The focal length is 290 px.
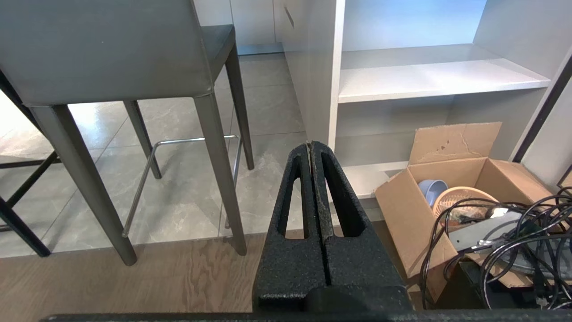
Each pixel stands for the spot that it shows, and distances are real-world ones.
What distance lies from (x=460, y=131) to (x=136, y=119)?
102.3 cm

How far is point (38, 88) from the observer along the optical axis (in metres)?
0.535

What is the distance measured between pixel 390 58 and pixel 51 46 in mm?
824

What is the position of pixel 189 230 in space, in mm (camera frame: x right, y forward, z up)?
(-330, 959, -228)

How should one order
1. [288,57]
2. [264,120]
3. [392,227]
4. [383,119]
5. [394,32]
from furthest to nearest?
[288,57], [264,120], [383,119], [394,32], [392,227]

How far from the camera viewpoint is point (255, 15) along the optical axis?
2.115m

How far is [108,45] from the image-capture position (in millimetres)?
500

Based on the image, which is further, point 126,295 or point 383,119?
point 383,119

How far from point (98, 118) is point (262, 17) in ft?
4.295

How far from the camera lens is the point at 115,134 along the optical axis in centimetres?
146.7

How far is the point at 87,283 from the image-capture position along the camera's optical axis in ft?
2.701

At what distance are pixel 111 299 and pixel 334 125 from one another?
0.768m

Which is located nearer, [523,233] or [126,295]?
[523,233]

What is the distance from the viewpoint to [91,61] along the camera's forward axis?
0.514m

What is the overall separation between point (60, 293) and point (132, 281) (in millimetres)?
198

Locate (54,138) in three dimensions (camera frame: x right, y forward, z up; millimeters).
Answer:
(-497, 604, 50)

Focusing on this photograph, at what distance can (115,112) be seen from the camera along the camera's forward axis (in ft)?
5.429

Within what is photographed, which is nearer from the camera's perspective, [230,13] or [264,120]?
[264,120]

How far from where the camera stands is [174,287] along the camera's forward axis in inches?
31.66

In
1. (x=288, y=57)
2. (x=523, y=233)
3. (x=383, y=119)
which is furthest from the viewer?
(x=288, y=57)

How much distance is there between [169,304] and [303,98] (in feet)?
2.928

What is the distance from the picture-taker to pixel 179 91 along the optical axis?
1.841 ft

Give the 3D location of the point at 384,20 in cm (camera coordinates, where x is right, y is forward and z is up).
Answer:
(30.1, 89.4, 44.2)
